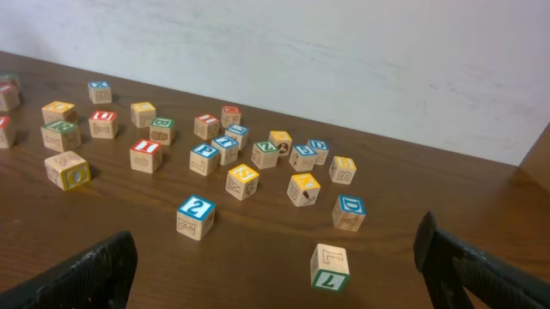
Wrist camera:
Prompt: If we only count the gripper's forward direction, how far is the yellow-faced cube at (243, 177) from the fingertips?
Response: 233mm

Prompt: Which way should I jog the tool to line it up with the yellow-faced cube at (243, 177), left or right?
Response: Left

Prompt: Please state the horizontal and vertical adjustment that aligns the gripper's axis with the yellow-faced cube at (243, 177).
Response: Left by 37mm; down by 101mm

